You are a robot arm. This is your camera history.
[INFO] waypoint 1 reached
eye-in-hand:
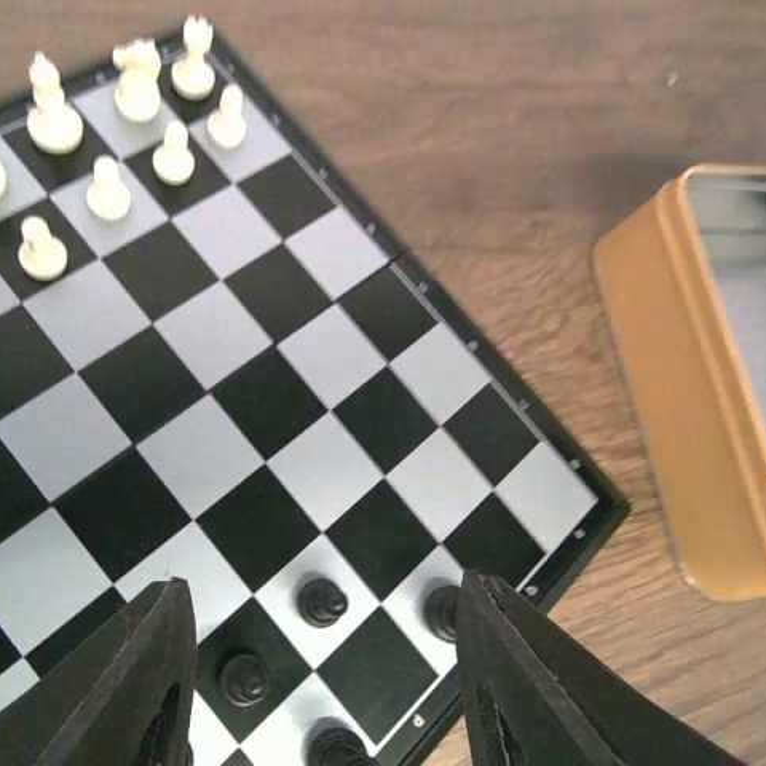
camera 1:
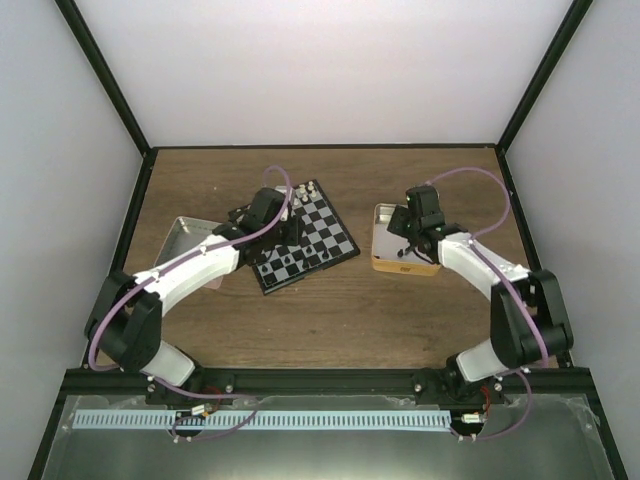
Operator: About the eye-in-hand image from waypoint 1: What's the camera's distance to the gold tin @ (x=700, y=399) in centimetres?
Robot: 25.4 centimeters
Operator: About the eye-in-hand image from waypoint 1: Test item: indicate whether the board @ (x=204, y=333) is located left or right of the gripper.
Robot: left
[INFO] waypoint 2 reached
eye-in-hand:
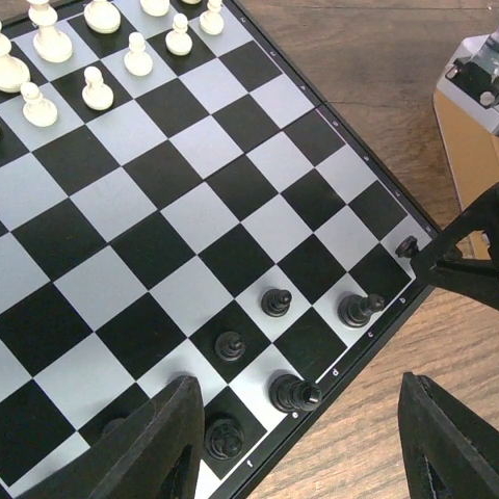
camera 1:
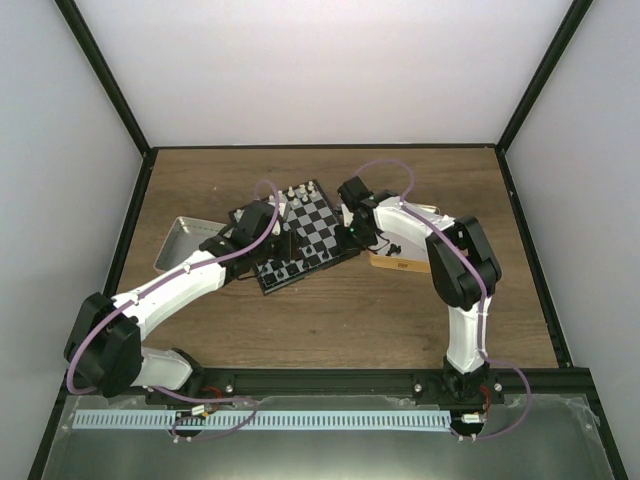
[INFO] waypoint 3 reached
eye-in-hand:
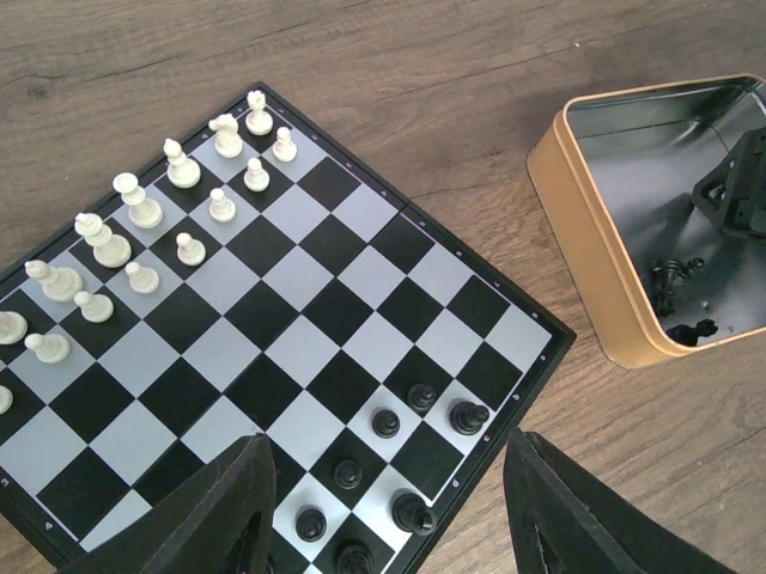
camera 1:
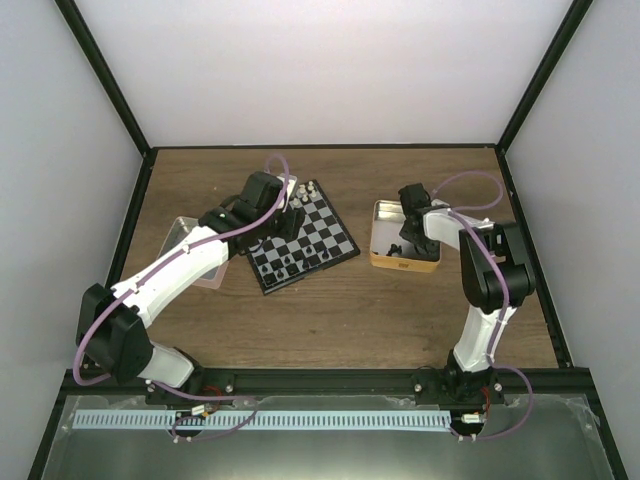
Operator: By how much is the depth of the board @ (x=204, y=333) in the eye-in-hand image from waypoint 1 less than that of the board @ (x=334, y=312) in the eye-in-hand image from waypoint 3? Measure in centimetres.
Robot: 5.6 centimeters
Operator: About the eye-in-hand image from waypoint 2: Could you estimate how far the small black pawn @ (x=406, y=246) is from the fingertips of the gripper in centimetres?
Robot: 17.9 centimeters
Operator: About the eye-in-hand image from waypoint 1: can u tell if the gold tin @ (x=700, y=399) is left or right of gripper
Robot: right
